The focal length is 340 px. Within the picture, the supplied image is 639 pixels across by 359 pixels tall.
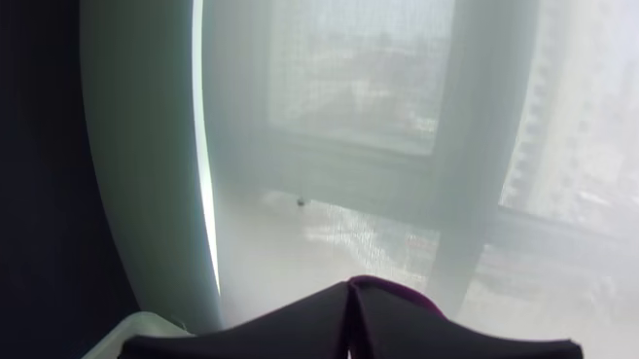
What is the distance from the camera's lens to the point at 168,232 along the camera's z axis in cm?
88.1

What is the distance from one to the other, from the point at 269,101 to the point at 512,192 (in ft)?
1.47

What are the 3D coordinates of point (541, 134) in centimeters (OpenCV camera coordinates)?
(33.6, -7.5, 43.0)

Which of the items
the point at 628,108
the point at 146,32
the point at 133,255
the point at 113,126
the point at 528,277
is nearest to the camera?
the point at 628,108

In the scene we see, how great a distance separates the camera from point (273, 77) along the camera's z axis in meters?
0.58

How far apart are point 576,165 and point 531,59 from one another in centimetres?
18.4

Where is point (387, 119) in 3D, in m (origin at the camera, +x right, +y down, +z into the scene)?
(0.107, -0.097, 0.521)

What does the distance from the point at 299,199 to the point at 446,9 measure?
427mm

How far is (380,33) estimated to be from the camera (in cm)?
47.8

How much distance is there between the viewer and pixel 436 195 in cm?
53.2

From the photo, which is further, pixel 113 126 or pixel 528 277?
pixel 113 126

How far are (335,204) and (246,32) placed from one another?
1.188 feet

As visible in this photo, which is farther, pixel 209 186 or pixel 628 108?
pixel 209 186

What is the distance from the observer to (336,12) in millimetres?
494

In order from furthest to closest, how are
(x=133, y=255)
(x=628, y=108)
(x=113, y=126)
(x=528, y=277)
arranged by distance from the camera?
(x=133, y=255), (x=113, y=126), (x=528, y=277), (x=628, y=108)

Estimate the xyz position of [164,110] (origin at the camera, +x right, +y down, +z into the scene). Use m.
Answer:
(-0.369, -0.167, 0.728)

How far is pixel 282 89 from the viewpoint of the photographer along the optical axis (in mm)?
580

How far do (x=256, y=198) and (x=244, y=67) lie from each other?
26.6cm

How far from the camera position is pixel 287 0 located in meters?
0.52

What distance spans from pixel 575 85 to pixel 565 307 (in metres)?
0.43

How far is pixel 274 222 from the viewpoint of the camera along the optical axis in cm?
68.6

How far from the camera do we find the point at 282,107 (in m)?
0.59

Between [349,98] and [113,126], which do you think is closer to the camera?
[349,98]
